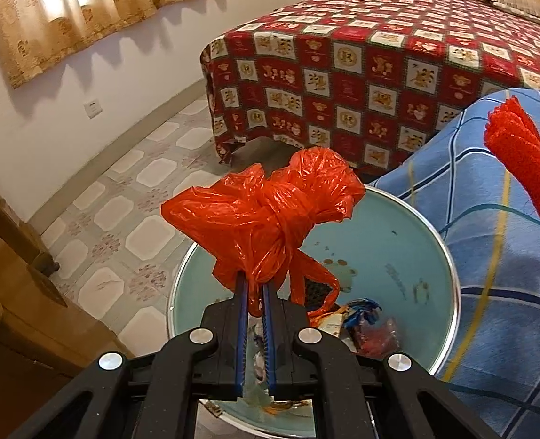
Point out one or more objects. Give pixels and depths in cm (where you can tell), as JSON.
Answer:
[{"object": "knotted orange-red plastic bag", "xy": [273, 210], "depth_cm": 12.1}, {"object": "pale green bin", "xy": [409, 238], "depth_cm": 24.4}, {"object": "netting", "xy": [529, 168]}]

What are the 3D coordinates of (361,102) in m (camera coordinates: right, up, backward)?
(0.259, 0.321, -0.732)

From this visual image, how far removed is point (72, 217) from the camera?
1258 millimetres

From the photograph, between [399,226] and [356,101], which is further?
[356,101]

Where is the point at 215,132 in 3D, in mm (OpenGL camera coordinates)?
(-219, 351, -1122)

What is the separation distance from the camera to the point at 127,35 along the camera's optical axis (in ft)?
4.087

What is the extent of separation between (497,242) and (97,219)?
144.5cm

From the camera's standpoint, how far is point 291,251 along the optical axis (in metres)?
0.123

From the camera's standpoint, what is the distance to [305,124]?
912 millimetres

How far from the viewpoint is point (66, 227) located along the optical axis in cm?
121.5

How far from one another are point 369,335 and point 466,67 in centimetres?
61.2

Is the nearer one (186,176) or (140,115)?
(186,176)

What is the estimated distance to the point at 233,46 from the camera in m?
0.814

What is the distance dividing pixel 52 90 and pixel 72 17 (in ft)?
1.247

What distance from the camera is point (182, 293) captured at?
8.84 inches

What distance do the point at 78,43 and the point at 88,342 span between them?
51.33 inches

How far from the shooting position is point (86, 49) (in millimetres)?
1081
